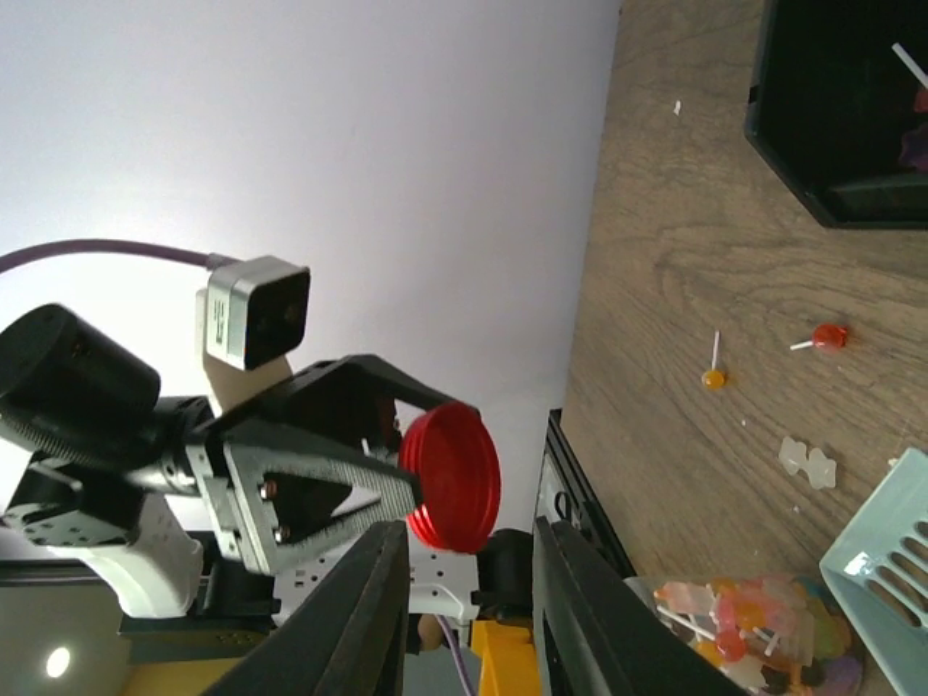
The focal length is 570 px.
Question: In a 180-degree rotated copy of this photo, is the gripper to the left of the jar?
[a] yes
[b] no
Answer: [b] no

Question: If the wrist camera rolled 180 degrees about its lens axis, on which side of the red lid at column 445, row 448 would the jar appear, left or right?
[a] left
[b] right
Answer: [a] left

